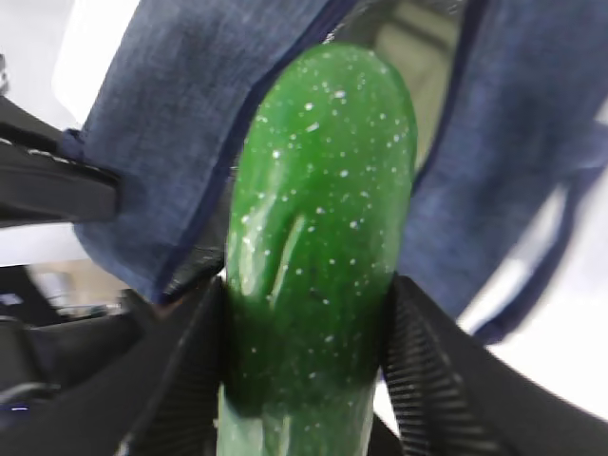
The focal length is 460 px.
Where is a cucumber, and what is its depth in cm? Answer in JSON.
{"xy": [324, 185], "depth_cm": 10.2}
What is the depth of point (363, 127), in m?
0.103
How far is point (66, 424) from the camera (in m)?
0.063
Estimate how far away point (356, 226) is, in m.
0.104
